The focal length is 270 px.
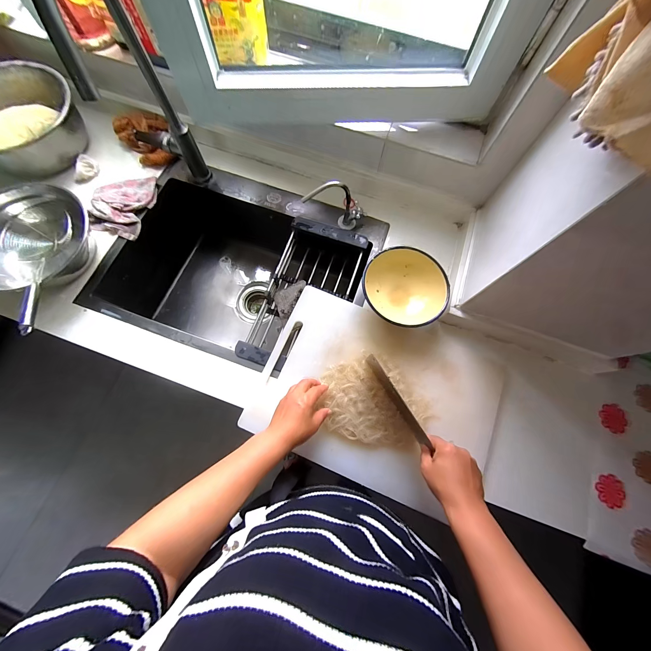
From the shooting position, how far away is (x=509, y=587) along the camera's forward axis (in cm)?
29.4

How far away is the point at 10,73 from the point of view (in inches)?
24.16

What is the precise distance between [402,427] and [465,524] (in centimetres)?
16.5

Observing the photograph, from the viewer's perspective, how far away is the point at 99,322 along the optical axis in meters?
0.561

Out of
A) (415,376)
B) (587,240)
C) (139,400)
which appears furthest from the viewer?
(139,400)

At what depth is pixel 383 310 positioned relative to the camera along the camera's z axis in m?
0.561

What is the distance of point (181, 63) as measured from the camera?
43.2cm

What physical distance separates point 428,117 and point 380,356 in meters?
0.528

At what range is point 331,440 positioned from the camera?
0.494m

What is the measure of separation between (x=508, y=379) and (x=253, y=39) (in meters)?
0.800

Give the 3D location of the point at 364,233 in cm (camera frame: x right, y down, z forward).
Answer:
(9.3, -21.7, 64.3)

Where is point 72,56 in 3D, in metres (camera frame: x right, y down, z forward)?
(-0.298, -0.317, 0.322)

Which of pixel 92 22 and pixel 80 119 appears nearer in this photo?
pixel 92 22

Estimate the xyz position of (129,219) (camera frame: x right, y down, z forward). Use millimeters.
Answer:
(-426, -229, 594)

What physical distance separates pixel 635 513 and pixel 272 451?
2.103 ft

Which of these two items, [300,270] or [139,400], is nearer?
[300,270]

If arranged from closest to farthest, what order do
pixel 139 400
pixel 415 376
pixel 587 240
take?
pixel 415 376 < pixel 587 240 < pixel 139 400

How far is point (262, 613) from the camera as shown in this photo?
182 mm

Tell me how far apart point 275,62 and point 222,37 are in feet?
0.353

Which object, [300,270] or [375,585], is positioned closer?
[375,585]

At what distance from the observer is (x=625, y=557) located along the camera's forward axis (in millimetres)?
453

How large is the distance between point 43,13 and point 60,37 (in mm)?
18

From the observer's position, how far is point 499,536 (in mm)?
332
